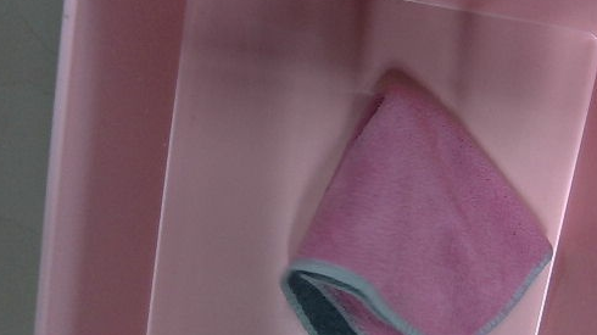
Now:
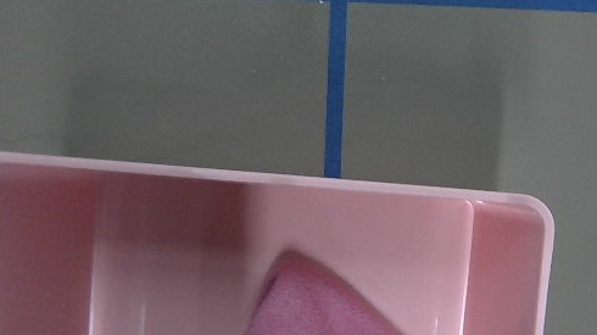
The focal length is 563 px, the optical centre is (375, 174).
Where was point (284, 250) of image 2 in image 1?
[390, 69]
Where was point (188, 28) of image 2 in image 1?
out of view
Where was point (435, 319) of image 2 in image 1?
[544, 164]
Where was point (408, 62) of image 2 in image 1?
out of view
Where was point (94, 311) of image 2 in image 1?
[175, 121]
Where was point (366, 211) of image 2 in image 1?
[483, 35]
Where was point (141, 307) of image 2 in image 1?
[228, 122]
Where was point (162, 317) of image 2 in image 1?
[250, 135]
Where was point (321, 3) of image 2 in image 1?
out of view
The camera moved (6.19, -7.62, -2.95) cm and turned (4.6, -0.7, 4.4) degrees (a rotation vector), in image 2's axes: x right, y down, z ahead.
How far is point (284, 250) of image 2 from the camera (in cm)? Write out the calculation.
Same point in image 1: (390, 69)
Lens distortion: small
With the camera's turn undone = (390, 69) rotated by (-4.6, 0.7, -4.4) degrees = (390, 114)
Parallax in y = 114 - 250 = -136 px
Pixels from centre = 114 - 174 = -60 px
Depth = (focal length * move down - pixels from centre * move ahead) / parallax = (563 * (-7.62) - (-60) * (-2.95)) / (-136) = (-4290.06 - 177) / (-136) = -4467.06 / (-136) = 32.8 cm
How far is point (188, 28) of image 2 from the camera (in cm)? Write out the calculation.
Same point in image 1: out of view, so can't triangulate
Depth by eye ~ 32.7 cm
